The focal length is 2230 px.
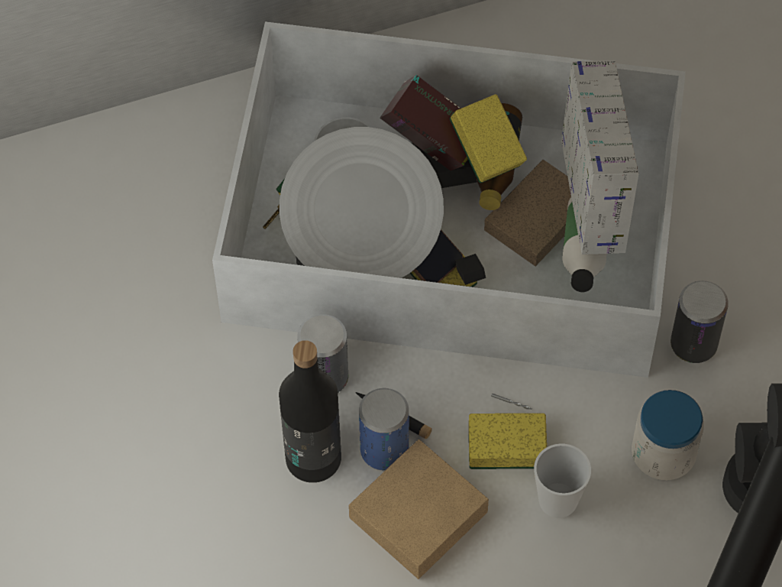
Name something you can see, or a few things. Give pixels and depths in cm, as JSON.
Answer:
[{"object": "can", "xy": [699, 322], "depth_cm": 299.7}, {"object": "block", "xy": [470, 269], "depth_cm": 309.7}]

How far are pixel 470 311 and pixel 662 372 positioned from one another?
0.295 metres

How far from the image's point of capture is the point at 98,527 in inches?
117.31

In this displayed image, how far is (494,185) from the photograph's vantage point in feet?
10.351

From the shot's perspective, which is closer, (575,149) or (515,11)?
(575,149)

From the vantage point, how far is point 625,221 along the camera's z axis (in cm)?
298.9

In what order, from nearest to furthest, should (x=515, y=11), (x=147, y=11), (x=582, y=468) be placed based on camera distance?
(x=582, y=468) < (x=147, y=11) < (x=515, y=11)

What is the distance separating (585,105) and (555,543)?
1.923ft

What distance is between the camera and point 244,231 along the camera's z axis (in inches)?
125.52

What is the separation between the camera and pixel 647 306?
314.1 cm

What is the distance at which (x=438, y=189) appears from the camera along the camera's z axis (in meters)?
3.090

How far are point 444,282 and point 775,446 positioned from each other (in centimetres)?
64.1

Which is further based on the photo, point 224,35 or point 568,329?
point 224,35

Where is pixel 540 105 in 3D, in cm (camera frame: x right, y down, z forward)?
(21.7, -27.3, 324.7)

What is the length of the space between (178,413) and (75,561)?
0.826 ft

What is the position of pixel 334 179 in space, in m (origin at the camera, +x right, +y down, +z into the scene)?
(-0.078, -0.159, 3.105)

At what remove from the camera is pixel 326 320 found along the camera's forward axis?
9.830 ft

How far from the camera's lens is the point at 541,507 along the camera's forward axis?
9.802 ft
